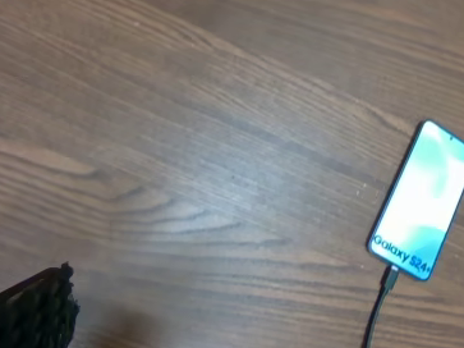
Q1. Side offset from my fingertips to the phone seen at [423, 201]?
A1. From here, 15.7cm to the right.

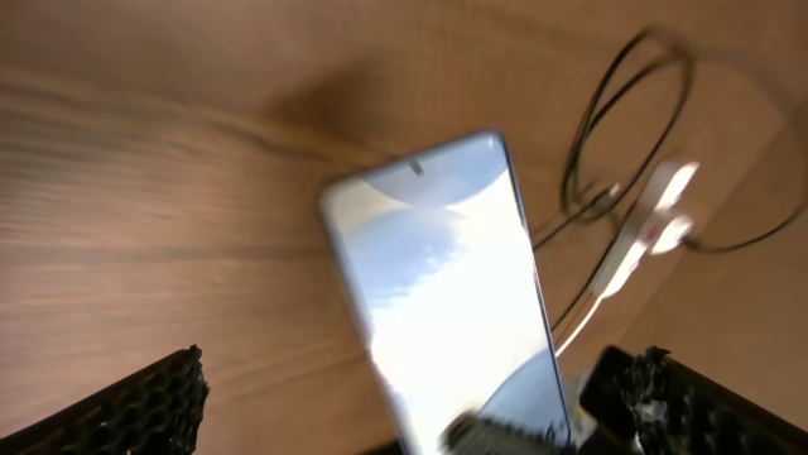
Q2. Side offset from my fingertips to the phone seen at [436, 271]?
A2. From here, 1.2cm to the right.

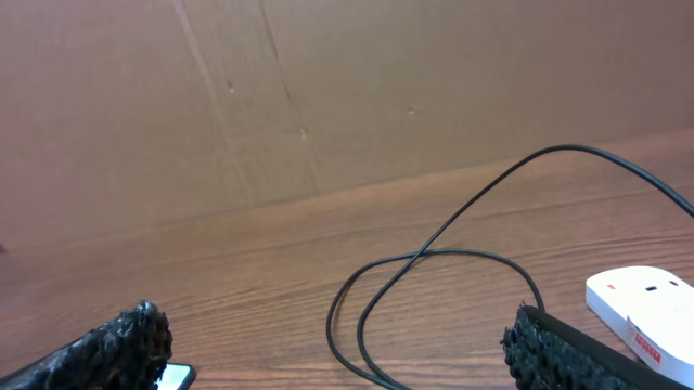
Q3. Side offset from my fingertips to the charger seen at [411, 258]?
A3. From here, 7.8cm to the right.

